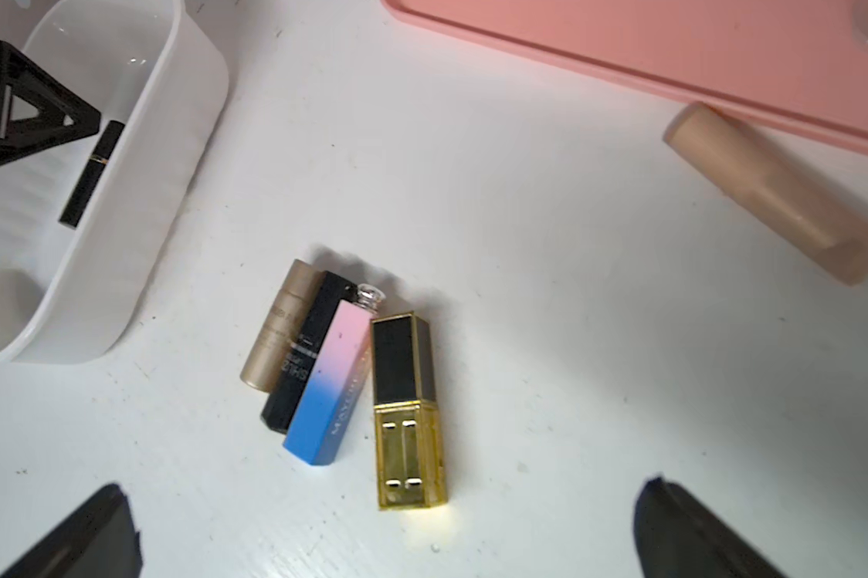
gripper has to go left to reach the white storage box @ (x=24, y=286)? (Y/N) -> Y
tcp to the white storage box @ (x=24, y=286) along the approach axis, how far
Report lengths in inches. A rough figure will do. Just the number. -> 10
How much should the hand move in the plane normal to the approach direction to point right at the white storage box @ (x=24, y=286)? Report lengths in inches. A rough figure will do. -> 11 left and 5 down
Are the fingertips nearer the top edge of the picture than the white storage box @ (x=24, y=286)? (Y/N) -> N
